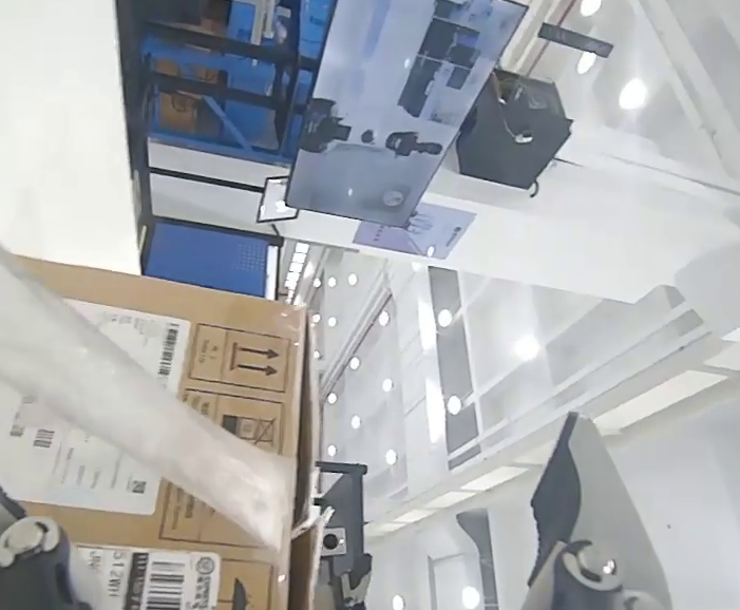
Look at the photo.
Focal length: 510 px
Depth to the box at (232, 382), please. I need it in meters.
0.24 m.
Which is at less depth: the point at (398, 557) or the point at (352, 472)?
The point at (352, 472).
How far back from the lens is the point at (448, 544) in meters?
6.16 m.
Depth check: is the point at (435, 55) in front of the point at (687, 445) from the camera's point of view?
Yes.
What's the distance between the point at (687, 445) and the point at (20, 138) in meters?
6.22 m.
What depth does the camera see the point at (735, 263) at in meters?
4.75 m.
Depth estimate for the point at (20, 138), please. I need it in meters.
0.27 m.
